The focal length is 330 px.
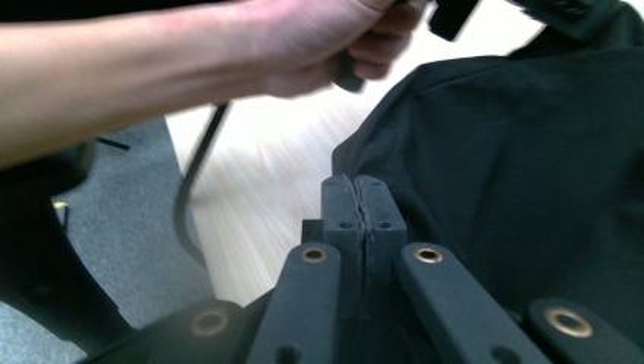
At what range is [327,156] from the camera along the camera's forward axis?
310 millimetres

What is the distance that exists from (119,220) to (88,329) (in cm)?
103.2

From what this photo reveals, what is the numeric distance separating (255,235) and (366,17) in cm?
17.7

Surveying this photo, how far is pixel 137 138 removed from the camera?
1598 mm

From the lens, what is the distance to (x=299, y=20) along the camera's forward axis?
0.546 ft

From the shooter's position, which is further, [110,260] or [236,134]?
[110,260]

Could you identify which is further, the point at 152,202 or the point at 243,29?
the point at 152,202

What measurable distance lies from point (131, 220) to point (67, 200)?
0.368 meters

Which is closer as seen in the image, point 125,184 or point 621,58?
point 621,58

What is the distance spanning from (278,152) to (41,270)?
245mm

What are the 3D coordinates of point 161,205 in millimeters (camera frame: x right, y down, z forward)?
(-631, 95, 1301)

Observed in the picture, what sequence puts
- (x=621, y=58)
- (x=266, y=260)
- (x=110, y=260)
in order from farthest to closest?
(x=110, y=260)
(x=266, y=260)
(x=621, y=58)

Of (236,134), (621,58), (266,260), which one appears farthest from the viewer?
(236,134)

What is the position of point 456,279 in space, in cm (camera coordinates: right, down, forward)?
(2.6, 1.9, 6.3)

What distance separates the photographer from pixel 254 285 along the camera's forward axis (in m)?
0.237

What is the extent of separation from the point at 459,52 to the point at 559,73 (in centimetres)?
24.0

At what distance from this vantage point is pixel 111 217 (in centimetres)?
129.0

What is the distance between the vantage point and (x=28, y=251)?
0.285 m

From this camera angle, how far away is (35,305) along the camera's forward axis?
0.325m

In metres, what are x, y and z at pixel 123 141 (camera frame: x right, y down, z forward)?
(-0.961, -0.194, 1.597)

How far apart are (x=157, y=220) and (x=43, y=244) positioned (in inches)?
40.73

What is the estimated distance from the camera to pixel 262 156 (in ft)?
1.064

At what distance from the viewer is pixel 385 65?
20.7 centimetres
